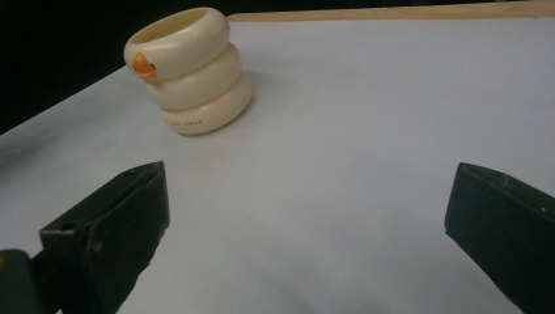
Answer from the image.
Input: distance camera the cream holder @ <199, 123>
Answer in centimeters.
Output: 27.9 cm.
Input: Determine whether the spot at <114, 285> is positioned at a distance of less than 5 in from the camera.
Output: Yes.
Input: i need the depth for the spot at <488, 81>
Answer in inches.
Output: 9.2 in.
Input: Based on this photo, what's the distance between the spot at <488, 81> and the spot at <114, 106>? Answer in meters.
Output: 0.457 m.
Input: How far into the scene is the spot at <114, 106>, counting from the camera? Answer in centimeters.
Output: 42.0 cm.
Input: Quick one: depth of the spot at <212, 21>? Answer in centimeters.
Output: 24.7 cm.
